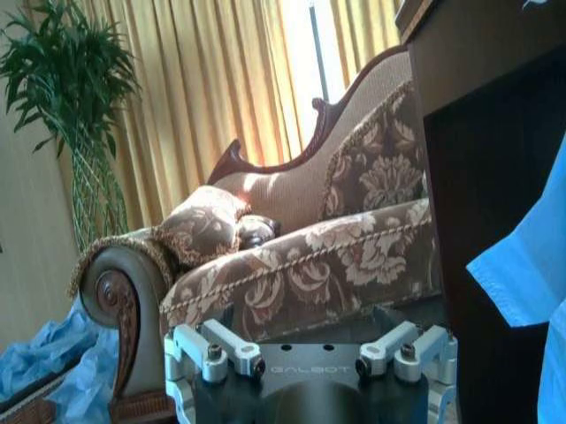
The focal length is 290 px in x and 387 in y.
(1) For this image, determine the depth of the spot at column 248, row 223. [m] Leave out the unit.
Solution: 1.52
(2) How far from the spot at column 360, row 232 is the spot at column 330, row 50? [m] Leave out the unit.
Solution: 1.75
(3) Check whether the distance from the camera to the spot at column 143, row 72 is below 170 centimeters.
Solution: No
